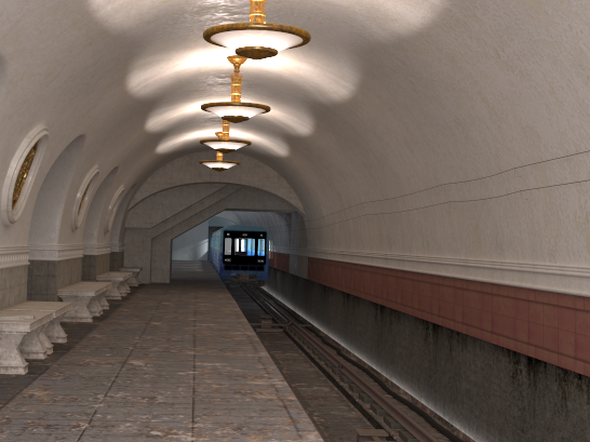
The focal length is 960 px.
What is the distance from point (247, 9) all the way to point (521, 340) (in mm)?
4688

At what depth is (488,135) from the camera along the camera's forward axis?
1016 centimetres

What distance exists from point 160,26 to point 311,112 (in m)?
6.23

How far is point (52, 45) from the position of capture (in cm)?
891

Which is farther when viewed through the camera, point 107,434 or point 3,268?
point 3,268

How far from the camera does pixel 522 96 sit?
8794 millimetres

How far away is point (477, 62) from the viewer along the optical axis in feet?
30.1

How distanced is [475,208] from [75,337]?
5.57 m

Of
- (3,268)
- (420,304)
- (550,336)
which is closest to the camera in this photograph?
(550,336)

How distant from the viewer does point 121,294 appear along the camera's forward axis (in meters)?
22.4

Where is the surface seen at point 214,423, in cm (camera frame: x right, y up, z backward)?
(-60, -151, -722)

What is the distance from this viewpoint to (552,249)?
363 inches

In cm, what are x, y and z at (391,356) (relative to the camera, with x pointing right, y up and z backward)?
(168, -235, -1705)

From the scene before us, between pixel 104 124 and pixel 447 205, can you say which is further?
pixel 104 124

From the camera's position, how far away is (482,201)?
11199 mm

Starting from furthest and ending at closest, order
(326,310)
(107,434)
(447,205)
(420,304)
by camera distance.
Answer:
(326,310)
(420,304)
(447,205)
(107,434)

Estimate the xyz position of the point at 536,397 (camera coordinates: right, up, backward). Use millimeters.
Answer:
(2426, -1768, -9948)

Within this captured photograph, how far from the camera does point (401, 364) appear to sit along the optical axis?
1626 cm

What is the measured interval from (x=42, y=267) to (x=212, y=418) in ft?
27.8

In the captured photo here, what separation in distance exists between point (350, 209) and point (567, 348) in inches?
454

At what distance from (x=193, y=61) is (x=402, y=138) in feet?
10.4

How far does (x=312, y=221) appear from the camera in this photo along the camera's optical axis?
88.7 ft
